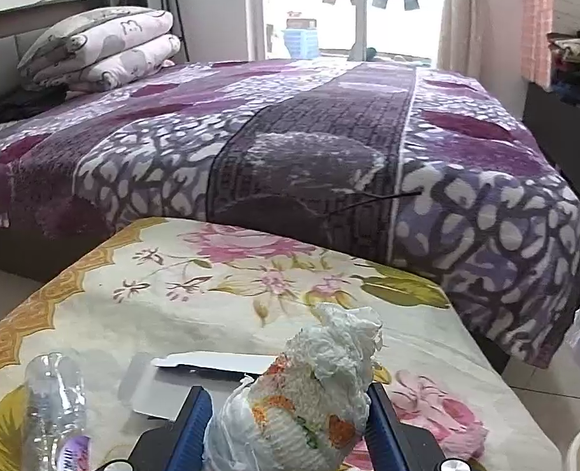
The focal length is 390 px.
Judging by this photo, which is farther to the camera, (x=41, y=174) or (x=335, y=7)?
(x=335, y=7)

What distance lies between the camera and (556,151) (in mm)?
1495

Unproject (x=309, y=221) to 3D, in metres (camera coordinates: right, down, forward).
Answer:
(0.025, -0.019, 0.517)

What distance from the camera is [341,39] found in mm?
2366

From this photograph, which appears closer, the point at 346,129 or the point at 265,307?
the point at 265,307

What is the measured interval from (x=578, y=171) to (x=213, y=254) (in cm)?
146.8

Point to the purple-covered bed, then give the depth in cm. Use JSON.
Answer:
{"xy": [295, 159], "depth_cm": 53.0}

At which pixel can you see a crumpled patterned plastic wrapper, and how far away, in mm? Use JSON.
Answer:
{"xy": [295, 433], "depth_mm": 90}

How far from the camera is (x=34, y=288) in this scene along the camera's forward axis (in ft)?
2.859

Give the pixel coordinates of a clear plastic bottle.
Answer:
(53, 420)

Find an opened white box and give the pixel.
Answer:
(193, 382)

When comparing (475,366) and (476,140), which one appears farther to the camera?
(476,140)

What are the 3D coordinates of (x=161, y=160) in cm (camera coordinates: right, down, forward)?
(-20.1, -12.4, 59.1)

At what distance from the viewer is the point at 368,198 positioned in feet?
1.614

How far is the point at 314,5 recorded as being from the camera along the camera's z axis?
2.291 meters

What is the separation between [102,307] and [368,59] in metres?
2.449

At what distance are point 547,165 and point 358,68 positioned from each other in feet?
3.497

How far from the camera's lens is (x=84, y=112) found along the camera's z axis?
109.3 centimetres

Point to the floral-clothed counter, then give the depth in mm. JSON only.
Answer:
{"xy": [232, 293], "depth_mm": 406}

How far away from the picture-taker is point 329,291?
0.410m

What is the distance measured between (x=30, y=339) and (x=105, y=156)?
379mm

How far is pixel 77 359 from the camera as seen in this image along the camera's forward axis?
1.099ft
